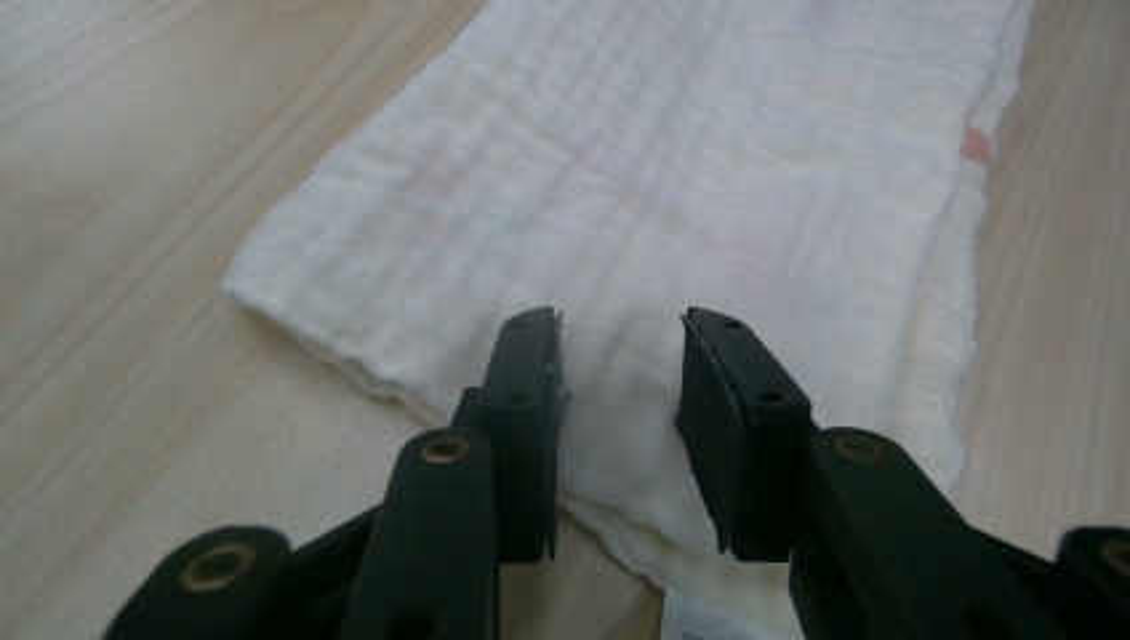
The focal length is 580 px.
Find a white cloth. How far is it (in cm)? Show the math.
Location: (694, 174)
Opposite edges: (462, 35), (963, 374)
Apparent span = sqrt((963 - 462)^2 + (374 - 35)^2) = 605 px
Physical span: about 15.2 cm
Depth = focal length * physical span / apparent span = 580 * 15.2 / 605 = 14.6 cm
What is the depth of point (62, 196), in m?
0.117
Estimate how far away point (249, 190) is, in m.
0.125
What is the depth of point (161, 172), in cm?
12.2
